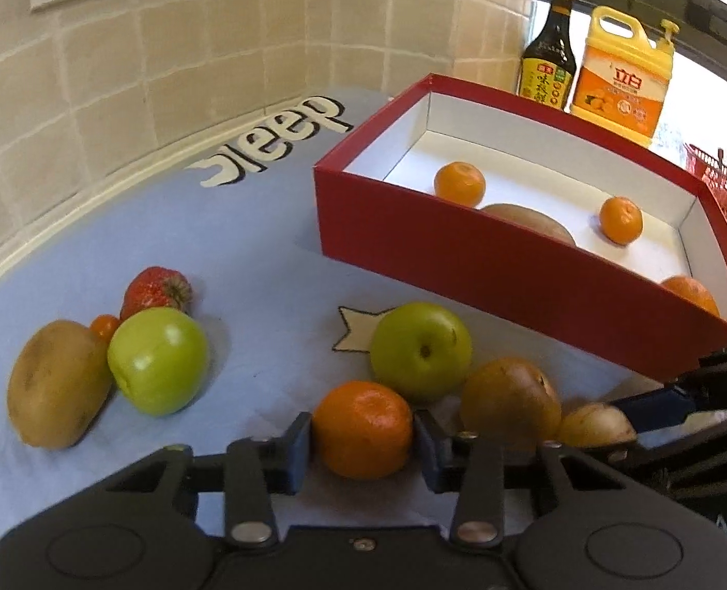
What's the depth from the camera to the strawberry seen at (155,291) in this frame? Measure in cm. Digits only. 17.9
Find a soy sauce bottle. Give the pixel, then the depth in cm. (548,52), 43.0 cm
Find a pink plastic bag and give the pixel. not visible
